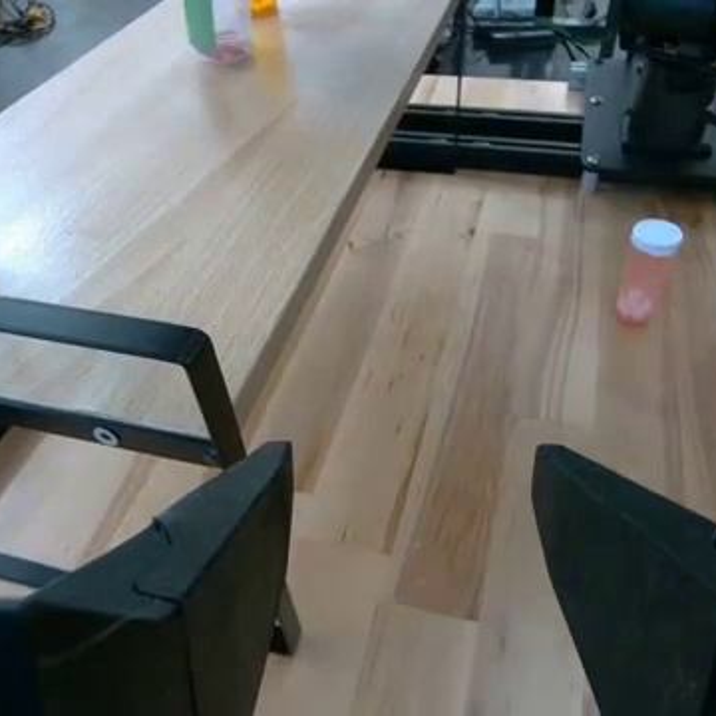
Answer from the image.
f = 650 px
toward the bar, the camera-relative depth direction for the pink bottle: closer
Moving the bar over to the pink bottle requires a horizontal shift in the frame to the right.
